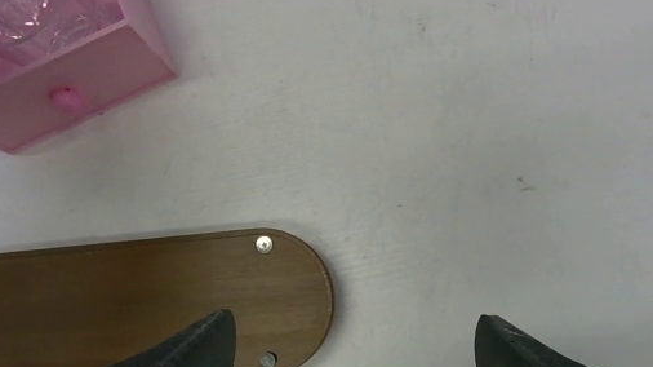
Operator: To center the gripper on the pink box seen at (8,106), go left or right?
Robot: Left, as far as I can tell.
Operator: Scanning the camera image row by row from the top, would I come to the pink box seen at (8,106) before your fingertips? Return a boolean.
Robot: True.
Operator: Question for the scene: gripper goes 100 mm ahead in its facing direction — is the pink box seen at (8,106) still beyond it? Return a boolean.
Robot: True
